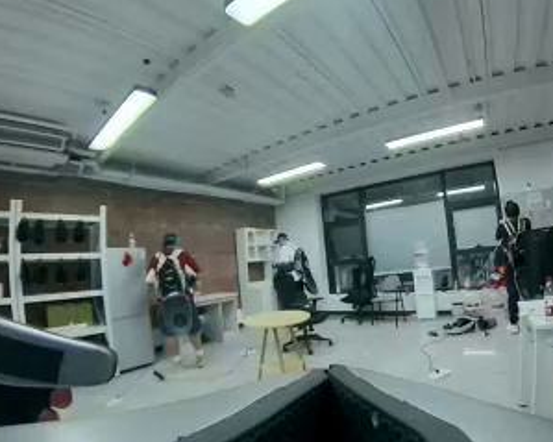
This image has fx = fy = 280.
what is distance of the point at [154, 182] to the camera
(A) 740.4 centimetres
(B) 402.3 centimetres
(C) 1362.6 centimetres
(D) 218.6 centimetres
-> (B) 402.3 centimetres
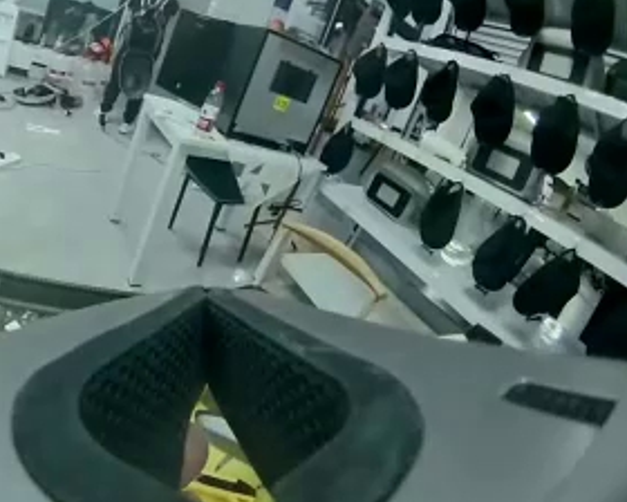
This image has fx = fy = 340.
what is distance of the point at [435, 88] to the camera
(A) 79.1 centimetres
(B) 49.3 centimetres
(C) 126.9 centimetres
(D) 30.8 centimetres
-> (C) 126.9 centimetres
